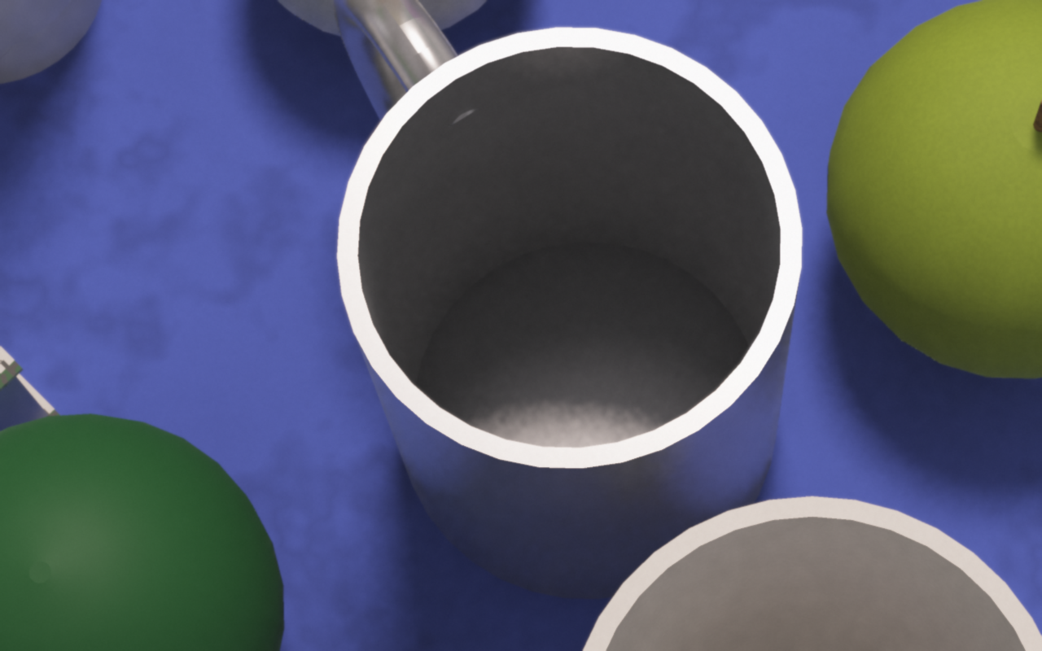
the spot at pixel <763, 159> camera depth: 41.1 cm
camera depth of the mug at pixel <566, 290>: 50.4 cm
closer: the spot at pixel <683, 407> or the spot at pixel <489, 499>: the spot at pixel <489, 499>
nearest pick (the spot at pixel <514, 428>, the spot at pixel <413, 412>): the spot at pixel <413, 412>
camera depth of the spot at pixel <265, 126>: 52.0 cm
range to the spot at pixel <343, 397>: 50.4 cm
